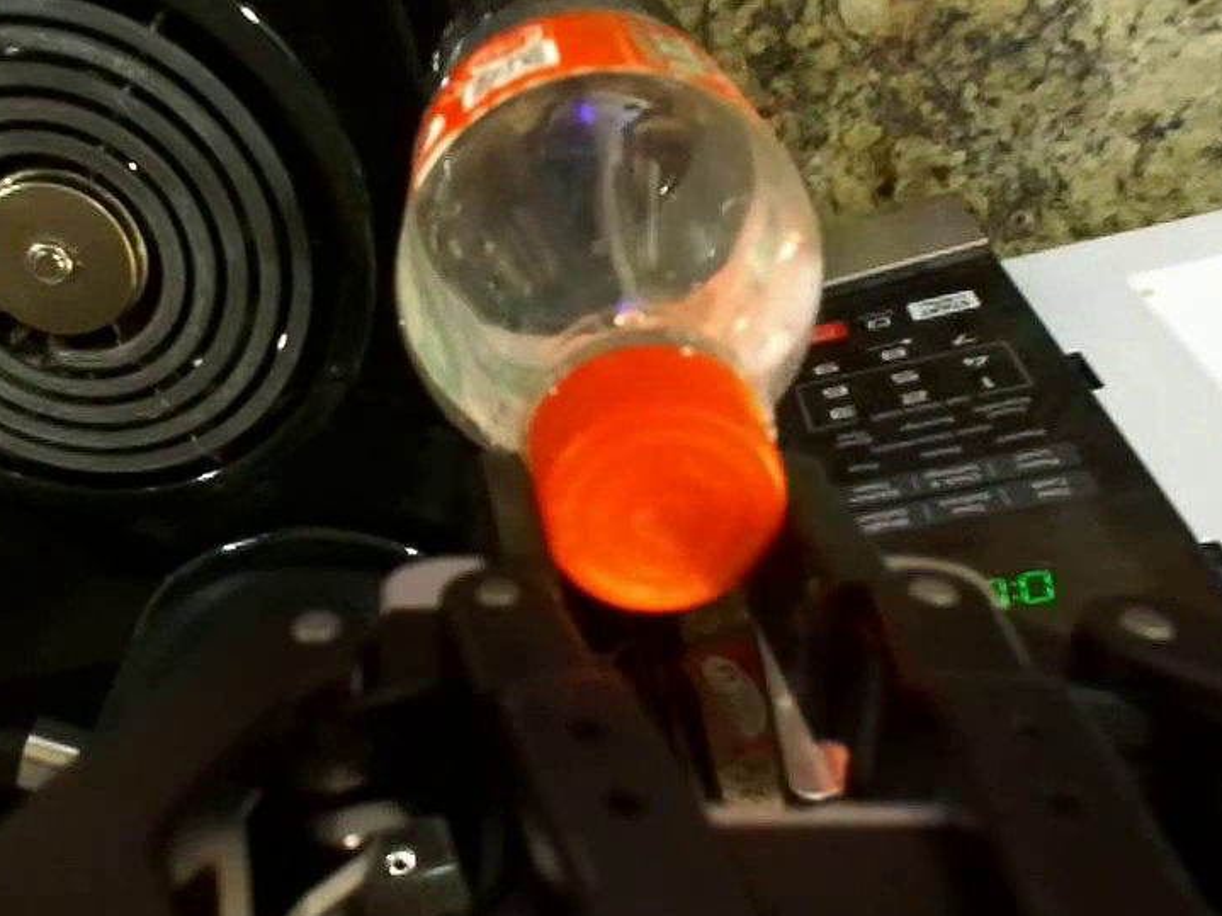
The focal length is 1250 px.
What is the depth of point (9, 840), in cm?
9.2
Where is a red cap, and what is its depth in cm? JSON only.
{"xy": [648, 447], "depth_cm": 14.9}
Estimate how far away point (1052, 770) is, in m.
0.093
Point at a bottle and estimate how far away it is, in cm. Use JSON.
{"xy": [611, 221], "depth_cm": 17.7}
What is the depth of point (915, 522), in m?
0.311
